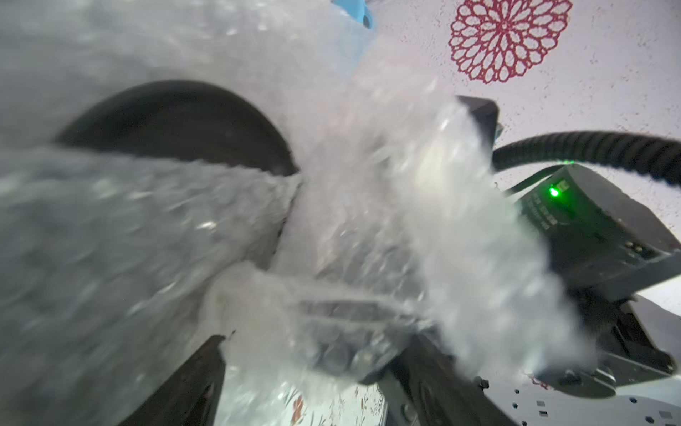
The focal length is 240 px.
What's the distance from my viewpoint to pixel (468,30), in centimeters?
Pixel (468,30) appears at a camera distance of 54.8cm.

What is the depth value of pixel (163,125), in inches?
Pixel (163,125) lies at roughly 3.7in from the camera.

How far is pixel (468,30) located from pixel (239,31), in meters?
Pixel (468,30) and pixel (239,31) are 0.612m apart.

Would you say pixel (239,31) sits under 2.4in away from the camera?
no

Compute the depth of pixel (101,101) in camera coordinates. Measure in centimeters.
Along the camera's viewing axis, pixel (101,101) is 7.7cm out.

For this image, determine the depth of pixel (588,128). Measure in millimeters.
Pixel (588,128) appears at a camera distance of 502mm.

